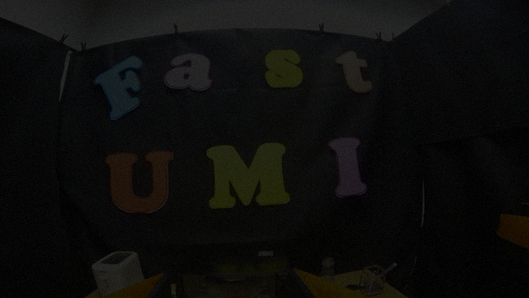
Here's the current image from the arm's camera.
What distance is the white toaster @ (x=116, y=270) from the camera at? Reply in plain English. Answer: The camera sees the white toaster @ (x=116, y=270) at a depth of 54.8 cm.
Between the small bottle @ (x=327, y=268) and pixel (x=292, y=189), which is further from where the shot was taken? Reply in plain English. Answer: From the camera's viewpoint, the farther of pixel (x=292, y=189) and the small bottle @ (x=327, y=268) is pixel (x=292, y=189).
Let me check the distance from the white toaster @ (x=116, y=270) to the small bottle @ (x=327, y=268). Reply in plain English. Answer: The direct distance between the white toaster @ (x=116, y=270) and the small bottle @ (x=327, y=268) works out to 64.9 cm.
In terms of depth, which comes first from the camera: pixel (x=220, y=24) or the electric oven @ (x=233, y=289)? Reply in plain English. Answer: Between pixel (x=220, y=24) and the electric oven @ (x=233, y=289), the one closer to the camera is the electric oven @ (x=233, y=289).
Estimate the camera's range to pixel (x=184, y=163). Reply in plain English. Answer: Looking through the camera, pixel (x=184, y=163) is about 93.7 cm away.
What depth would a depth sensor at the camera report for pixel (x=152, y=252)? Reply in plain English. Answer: The depth at pixel (x=152, y=252) is 80.0 cm.
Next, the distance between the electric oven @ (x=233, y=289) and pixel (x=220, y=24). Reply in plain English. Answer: The estimated distance from pixel (x=220, y=24) to the electric oven @ (x=233, y=289) is 143.9 cm.
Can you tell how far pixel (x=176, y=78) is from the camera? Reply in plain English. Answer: In camera coordinates, pixel (x=176, y=78) has a depth of 101.0 cm.
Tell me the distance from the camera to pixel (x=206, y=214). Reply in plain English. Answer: Seen from the camera, pixel (x=206, y=214) lies at a depth of 89.1 cm.
